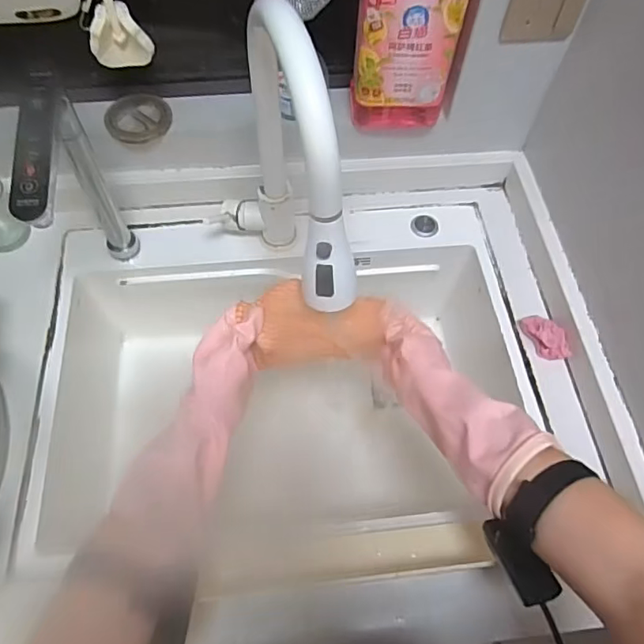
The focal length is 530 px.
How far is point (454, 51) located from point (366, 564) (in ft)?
1.894

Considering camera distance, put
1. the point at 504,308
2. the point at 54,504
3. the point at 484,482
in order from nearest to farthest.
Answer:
1. the point at 484,482
2. the point at 54,504
3. the point at 504,308

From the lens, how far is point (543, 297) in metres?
0.702

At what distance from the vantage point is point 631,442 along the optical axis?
55.7 centimetres

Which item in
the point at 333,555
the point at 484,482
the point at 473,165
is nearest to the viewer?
the point at 484,482

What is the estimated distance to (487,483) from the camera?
428 mm

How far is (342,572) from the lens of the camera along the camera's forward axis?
0.546 metres

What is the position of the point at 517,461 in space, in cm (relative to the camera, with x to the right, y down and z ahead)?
(15.5, 11.0, 41.4)

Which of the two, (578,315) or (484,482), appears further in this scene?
(578,315)

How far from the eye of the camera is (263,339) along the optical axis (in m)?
0.496

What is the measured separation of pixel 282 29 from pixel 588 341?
0.484 meters

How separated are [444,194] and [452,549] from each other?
0.498 metres

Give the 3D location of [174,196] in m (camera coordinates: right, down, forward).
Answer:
(-0.213, -0.182, 0.762)

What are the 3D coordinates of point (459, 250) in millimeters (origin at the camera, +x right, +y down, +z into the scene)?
(203, -105, 768)

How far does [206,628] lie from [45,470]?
25.9 cm

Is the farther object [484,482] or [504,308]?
[504,308]

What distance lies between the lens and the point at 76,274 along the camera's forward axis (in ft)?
2.397

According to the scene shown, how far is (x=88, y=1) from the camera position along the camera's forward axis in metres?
0.564

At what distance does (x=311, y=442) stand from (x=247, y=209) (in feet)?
1.166

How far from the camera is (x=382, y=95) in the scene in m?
0.638

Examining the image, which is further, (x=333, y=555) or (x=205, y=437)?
(x=333, y=555)

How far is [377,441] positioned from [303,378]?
149 millimetres

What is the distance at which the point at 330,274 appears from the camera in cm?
45.6
